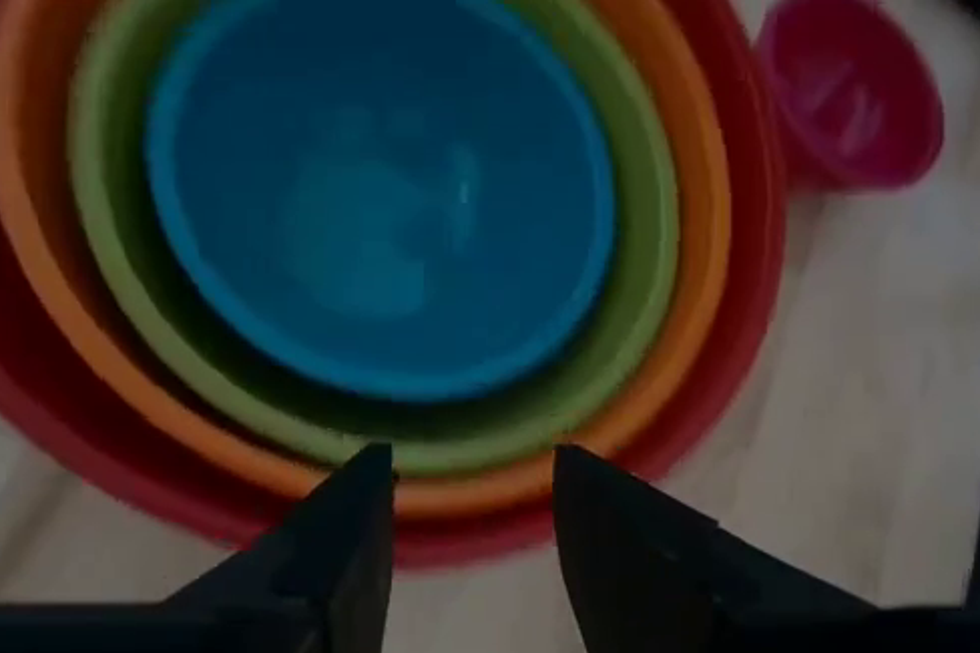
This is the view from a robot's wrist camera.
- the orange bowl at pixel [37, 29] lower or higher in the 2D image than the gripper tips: Higher.
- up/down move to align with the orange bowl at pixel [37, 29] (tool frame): Up 8.2 centimeters.
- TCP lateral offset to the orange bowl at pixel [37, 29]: Left 11.6 centimeters.
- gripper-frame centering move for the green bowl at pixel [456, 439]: Left 0.2 centimeters, down 2.8 centimeters.
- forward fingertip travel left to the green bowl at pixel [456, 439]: 7.4 centimeters.
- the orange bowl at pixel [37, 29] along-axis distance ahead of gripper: 9.6 centimeters.
